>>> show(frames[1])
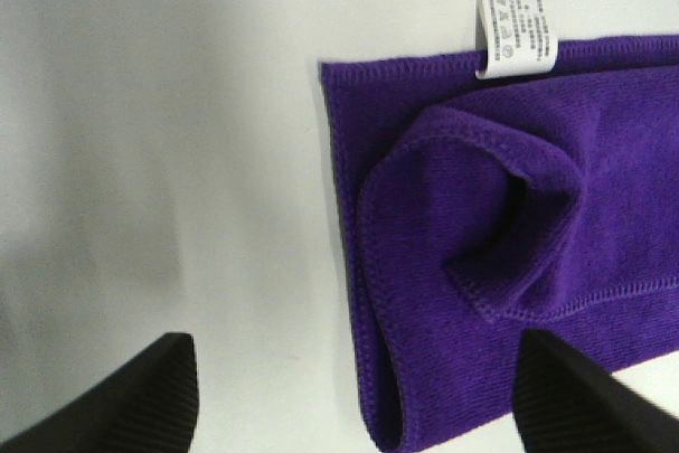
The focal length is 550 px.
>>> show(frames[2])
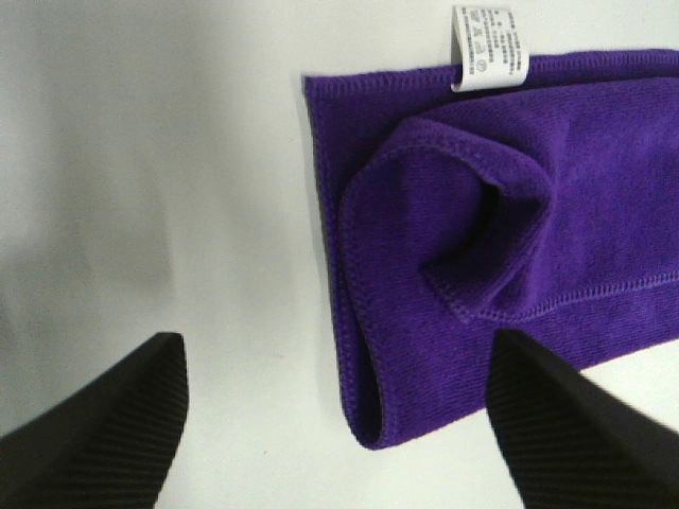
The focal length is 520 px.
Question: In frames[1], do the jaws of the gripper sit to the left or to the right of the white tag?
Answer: left

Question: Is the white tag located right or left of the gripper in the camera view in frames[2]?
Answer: right

